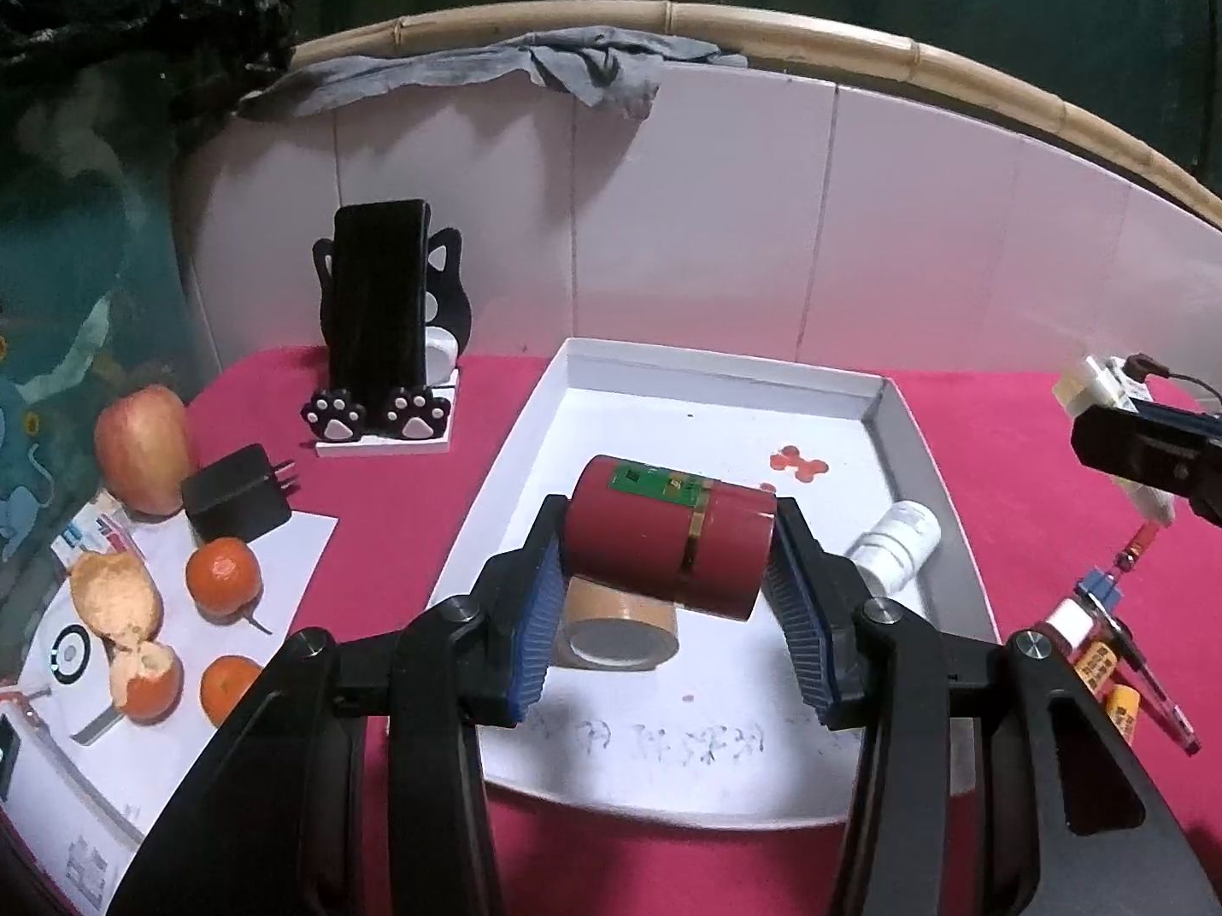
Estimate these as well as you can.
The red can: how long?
4.1 cm.
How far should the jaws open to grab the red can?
2.6 cm.
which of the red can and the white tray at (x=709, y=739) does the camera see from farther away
The white tray.
